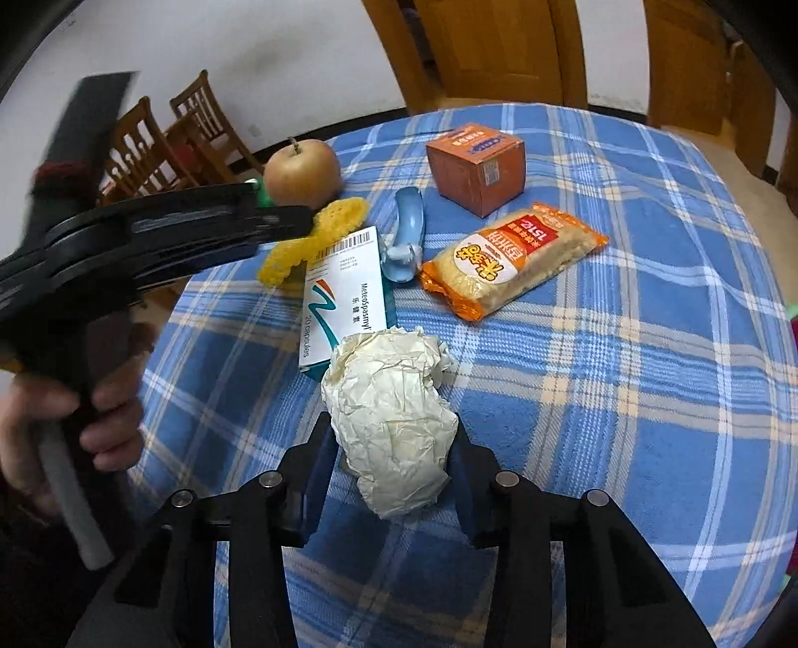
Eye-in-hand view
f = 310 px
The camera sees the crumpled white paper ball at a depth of 10 cm.
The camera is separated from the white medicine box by 16 cm.
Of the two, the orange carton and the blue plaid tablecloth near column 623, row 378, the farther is the orange carton.
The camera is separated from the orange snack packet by 14 cm.
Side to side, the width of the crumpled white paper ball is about 4 cm.
